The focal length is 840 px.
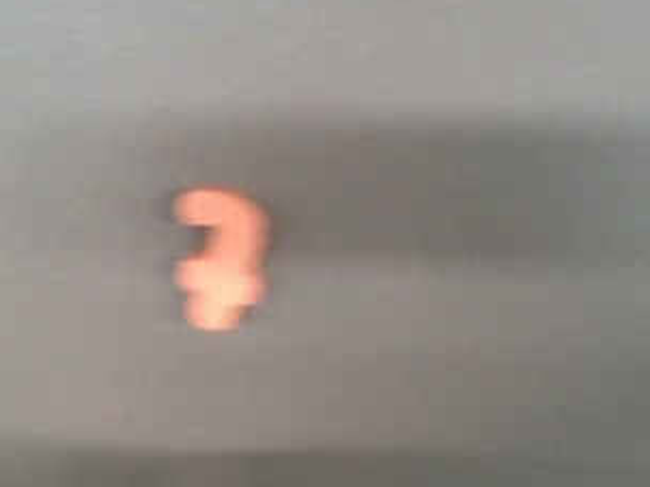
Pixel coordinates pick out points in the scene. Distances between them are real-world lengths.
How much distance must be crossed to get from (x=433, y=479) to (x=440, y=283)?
50 millimetres

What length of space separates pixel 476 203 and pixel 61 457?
0.115m

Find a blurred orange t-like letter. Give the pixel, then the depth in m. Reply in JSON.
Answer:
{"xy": [218, 261], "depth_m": 0.180}

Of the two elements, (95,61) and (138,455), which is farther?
(138,455)

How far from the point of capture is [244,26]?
0.177m

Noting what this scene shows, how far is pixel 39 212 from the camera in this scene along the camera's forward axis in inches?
7.20

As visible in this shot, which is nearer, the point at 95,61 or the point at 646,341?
the point at 95,61

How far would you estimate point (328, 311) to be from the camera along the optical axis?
0.193 m

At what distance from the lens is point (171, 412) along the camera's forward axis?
0.644 feet

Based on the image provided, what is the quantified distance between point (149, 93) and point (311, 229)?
0.046 m

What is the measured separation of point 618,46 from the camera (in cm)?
18.4

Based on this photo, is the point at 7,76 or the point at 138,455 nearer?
the point at 7,76

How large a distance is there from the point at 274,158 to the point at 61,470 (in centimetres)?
9.2

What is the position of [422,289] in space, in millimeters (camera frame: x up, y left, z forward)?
(-11, -22, 194)

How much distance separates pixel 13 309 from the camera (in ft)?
0.615

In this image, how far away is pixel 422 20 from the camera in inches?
7.08

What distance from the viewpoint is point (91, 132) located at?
18.0 centimetres

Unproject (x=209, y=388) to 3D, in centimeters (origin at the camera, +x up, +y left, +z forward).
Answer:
(-3.5, 2.8, 19.6)
